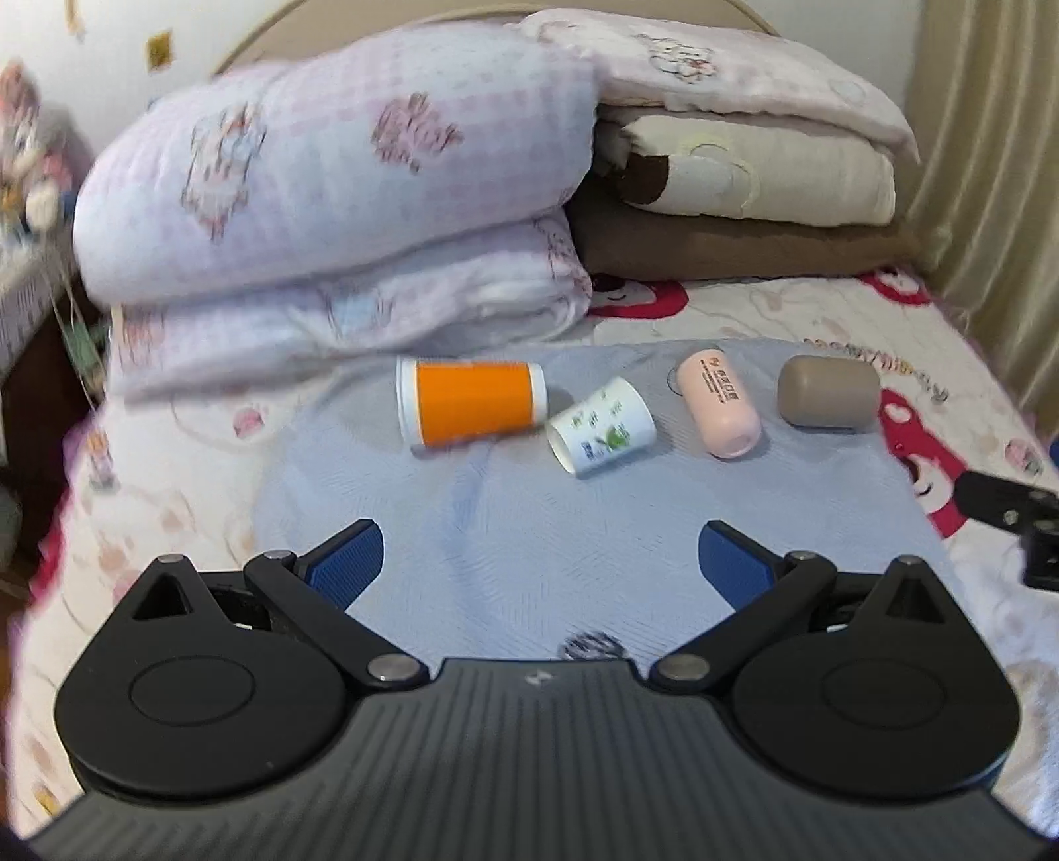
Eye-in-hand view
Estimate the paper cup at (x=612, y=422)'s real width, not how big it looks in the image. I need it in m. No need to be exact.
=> Approx. 0.06 meters.
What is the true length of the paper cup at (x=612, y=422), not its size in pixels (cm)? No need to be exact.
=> Approx. 9 centimeters.
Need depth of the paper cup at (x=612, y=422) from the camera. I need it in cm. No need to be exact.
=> Approx. 42 centimeters.
